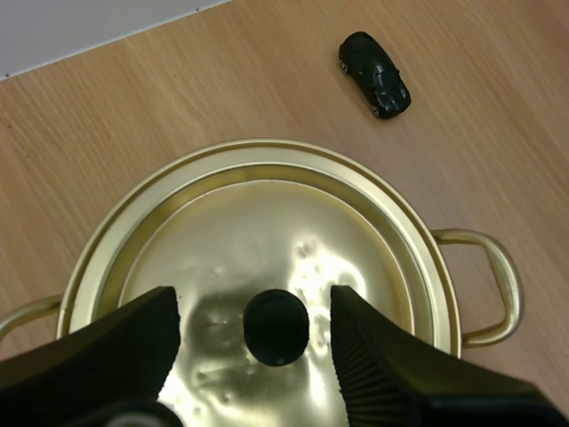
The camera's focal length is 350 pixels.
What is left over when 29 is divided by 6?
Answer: A remainder of 5
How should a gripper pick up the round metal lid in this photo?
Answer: Close the jaws around the knob in its middle and lift straight up, keeping the lid level.
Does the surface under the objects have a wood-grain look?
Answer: Yes, the surface shows a light brown wood grain.
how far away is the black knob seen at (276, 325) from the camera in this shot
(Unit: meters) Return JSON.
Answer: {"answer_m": 0.137}
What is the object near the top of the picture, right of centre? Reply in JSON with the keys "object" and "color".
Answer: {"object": "toy car", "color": "black"}
